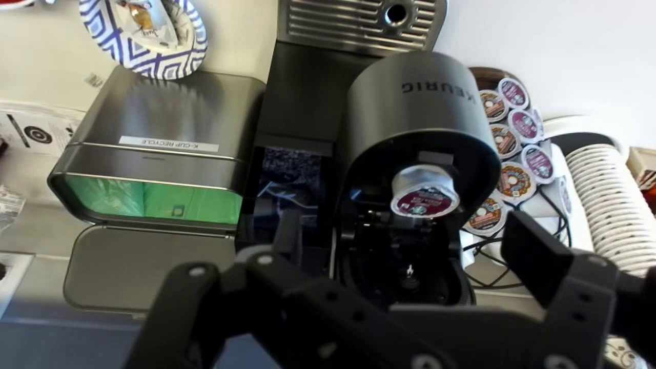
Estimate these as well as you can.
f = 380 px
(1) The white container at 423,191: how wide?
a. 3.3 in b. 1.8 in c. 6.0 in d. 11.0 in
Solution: b
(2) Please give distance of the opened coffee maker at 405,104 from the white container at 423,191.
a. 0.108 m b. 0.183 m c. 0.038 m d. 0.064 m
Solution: d
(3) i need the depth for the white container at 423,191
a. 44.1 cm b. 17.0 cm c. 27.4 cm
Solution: c
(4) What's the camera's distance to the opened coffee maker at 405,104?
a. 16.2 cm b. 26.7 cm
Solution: b
